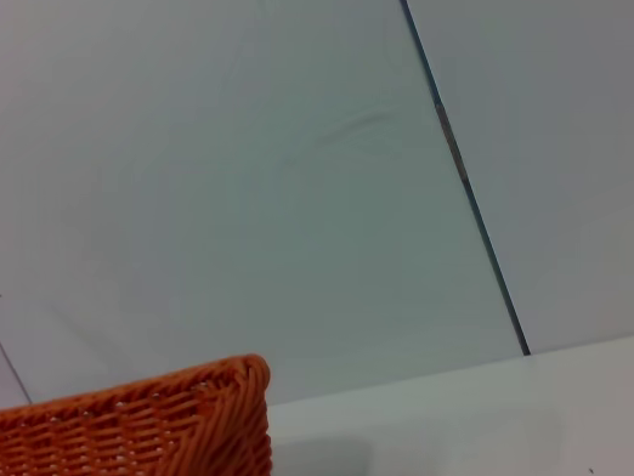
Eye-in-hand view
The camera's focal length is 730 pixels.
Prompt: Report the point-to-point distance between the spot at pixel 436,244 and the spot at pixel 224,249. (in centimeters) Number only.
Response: 17.7

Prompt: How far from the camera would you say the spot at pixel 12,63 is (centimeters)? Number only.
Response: 59.8

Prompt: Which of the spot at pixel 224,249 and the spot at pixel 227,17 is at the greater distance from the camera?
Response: spot at pixel 224,249

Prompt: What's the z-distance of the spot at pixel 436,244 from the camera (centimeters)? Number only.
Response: 53.4

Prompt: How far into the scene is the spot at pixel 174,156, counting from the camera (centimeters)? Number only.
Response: 58.3

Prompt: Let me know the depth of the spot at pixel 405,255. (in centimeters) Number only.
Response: 54.8

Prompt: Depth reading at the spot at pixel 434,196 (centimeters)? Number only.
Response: 52.1

